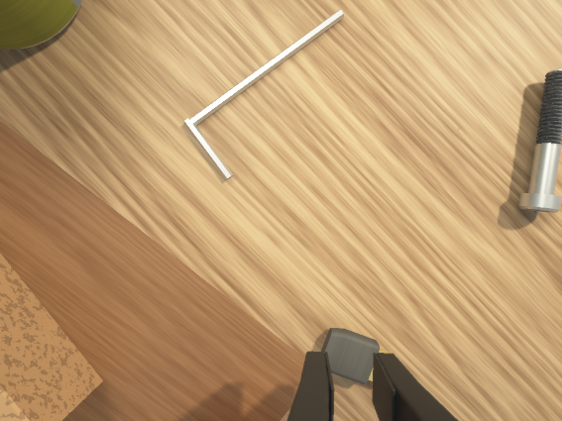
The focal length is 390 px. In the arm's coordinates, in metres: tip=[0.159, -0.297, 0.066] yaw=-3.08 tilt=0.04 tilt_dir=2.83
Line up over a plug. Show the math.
Plug: at (351, 354)
Where the gripper would land: (336, 341)
Gap right in the image ≈ 0.007 m
Gap up in the image ≈ -0.005 m
Image right, in the arm's axes = (cos(yaw), sin(yaw)) = (cos(-3.08), sin(-3.08)) = (-0.998, -0.062)
Image up, in the arm's axes = (-sin(yaw), cos(yaw)) = (0.062, -0.998)
Move = gap right × image right + gap up × image up = 0.007 × (-0.998, -0.062) + (-0.005) × (0.062, -0.998) = (-0.007, 0.005) m
Goal = tip + move = (0.159, -0.297) + (-0.007, 0.005) = (0.152, -0.292) m
Distance to move = √((-0.007)² + 0.005²) = 0.009 m
Lined up already (within 0.02 m)? 0.009 < 0.02, so yes
